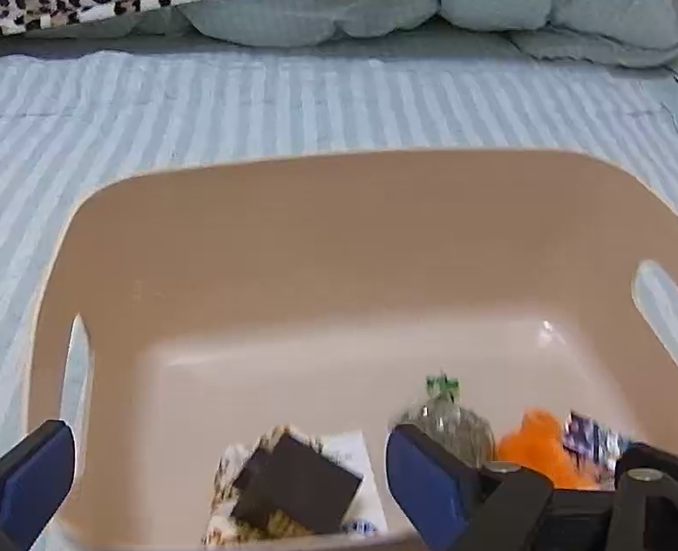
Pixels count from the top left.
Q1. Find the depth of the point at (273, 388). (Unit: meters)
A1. around 0.348 m

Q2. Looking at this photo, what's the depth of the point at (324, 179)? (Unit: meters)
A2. around 0.322 m

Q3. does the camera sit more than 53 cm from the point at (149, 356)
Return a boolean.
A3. false

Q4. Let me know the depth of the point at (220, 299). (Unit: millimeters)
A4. around 349 mm

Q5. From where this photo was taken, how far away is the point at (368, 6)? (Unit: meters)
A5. around 0.688 m

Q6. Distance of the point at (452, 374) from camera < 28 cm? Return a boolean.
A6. false

